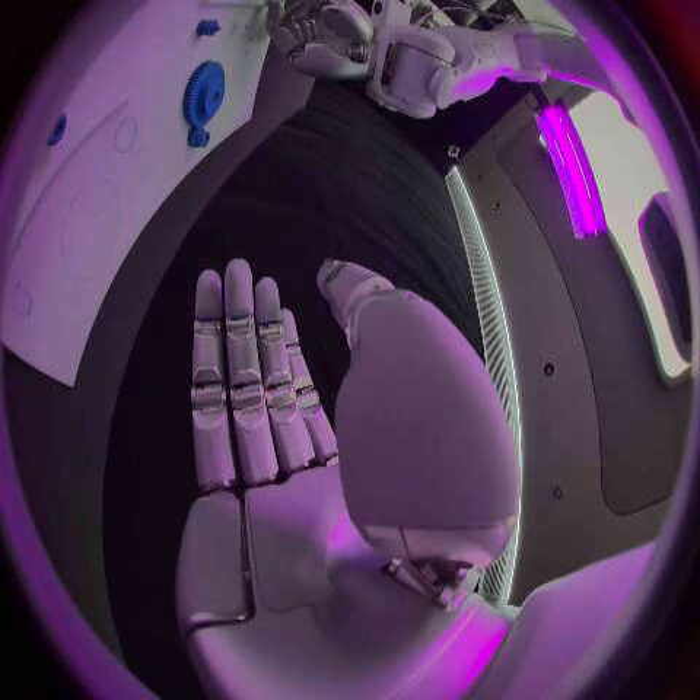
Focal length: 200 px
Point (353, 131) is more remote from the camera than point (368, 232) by 20.5 centimetres.
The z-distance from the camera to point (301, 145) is 87.1 centimetres.
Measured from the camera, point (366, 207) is 102.2 centimetres away.
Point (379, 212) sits 108.4 centimetres from the camera.
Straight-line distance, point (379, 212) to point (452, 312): 77.0 centimetres.
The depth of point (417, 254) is 120.1 centimetres.
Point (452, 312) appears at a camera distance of 130.4 centimetres.
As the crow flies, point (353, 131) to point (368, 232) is 89.7 centimetres.
